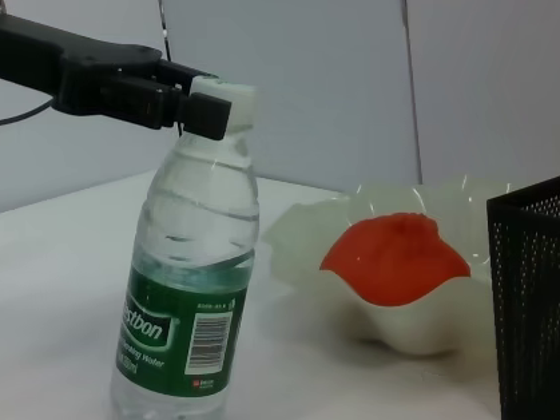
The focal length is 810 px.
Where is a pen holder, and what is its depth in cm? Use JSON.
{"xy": [552, 226], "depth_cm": 33.2}
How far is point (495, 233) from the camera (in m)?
0.361
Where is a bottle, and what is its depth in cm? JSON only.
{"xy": [199, 225], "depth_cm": 36.7}
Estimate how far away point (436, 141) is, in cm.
69.1
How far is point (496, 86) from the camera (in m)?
0.627
